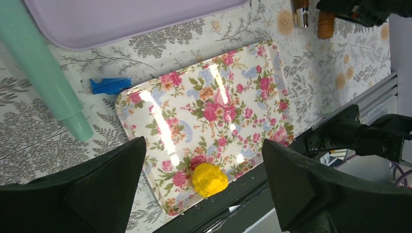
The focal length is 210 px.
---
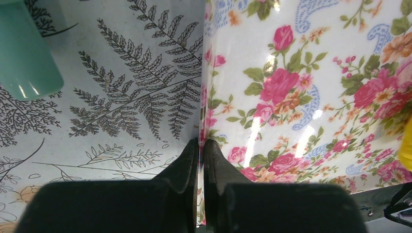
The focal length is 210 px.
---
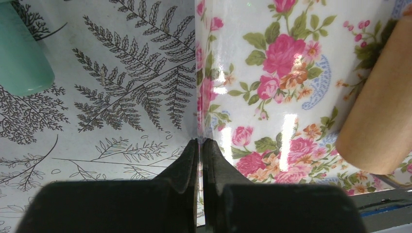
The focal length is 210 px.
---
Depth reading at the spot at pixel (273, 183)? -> 19.6 centimetres, roughly.
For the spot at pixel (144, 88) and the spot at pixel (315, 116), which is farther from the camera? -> The spot at pixel (315, 116), I'd say.
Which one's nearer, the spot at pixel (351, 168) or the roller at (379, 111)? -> That would be the roller at (379, 111).
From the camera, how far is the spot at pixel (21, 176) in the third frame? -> Somewhere near 14.8 centimetres.
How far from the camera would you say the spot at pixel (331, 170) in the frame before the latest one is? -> Looks like 21.6 centimetres.
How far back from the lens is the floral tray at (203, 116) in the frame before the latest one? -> Its depth is about 13.2 centimetres.
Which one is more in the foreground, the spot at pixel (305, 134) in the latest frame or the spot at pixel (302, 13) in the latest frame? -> The spot at pixel (302, 13) in the latest frame, it seems.
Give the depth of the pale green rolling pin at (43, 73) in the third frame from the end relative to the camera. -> Looks like 22.2 centimetres.
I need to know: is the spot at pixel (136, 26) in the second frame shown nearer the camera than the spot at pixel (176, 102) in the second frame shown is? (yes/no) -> yes
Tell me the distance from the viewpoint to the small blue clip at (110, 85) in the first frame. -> Its depth is about 25.5 centimetres.
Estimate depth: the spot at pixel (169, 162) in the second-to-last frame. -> Around 15.7 centimetres.
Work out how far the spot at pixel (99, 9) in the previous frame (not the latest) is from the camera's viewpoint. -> Around 8.9 centimetres.
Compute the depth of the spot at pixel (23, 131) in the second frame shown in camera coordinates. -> The camera is 11.5 centimetres from the spot at pixel (23, 131) in the second frame shown.
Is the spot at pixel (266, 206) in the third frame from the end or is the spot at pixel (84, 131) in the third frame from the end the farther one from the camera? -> the spot at pixel (266, 206) in the third frame from the end
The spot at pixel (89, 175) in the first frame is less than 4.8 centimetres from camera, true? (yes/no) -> no
